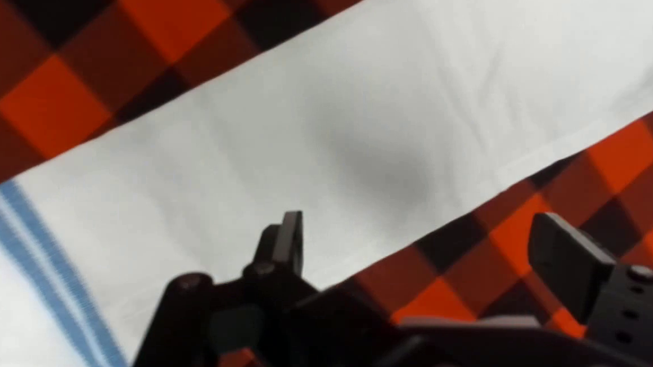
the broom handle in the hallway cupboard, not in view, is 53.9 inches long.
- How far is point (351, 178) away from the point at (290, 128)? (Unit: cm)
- 4.6 cm
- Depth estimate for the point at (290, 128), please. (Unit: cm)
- 23.7 cm
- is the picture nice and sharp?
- not really, it's a bit soft and blurry, especially around the gripper up close.
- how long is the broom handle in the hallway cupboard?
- 53.9 inches
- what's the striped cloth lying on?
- it's lying on top of a checkered fabric surface.
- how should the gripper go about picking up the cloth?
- pinch a edge or fold of the fabric gently and lift slowly so it doesn't slip or drag what's under it.
